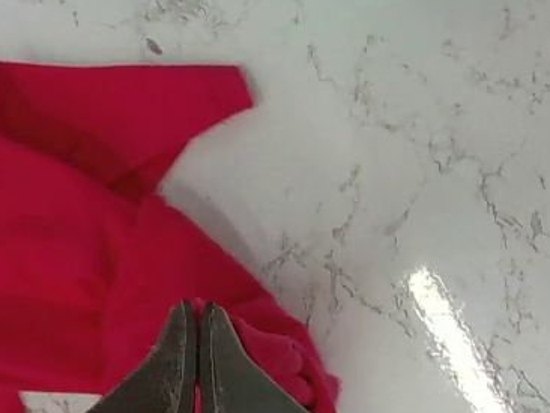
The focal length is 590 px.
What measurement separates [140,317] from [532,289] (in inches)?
7.73

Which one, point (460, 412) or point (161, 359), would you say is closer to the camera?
point (161, 359)

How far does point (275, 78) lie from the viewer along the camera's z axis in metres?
0.33

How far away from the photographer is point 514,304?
0.30m

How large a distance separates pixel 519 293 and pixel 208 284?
0.15 metres

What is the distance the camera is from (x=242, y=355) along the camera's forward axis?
10.8cm

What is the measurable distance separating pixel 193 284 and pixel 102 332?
0.06m

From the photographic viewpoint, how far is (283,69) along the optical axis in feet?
1.08

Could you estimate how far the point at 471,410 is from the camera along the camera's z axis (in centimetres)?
30.2

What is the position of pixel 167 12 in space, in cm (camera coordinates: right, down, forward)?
(-6.3, -11.3, 34.2)

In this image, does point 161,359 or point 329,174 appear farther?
point 329,174

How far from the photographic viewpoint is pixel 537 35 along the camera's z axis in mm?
312

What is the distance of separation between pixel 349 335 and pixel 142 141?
155 millimetres

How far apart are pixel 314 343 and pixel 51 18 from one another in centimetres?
24.9

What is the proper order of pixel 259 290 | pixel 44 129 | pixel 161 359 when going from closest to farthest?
pixel 161 359
pixel 259 290
pixel 44 129

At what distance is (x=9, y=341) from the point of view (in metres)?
0.29

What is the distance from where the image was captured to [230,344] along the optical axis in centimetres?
11.4

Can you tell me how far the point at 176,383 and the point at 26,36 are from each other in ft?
1.07

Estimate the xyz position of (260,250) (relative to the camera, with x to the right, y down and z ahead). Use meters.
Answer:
(-0.008, 0.024, 0.323)

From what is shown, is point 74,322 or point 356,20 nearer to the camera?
point 74,322

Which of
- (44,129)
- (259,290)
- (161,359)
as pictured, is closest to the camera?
(161,359)

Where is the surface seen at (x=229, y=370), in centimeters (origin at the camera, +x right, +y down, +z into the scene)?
(-0.8, 2.8, 9.9)

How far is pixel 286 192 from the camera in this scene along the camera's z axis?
324 millimetres
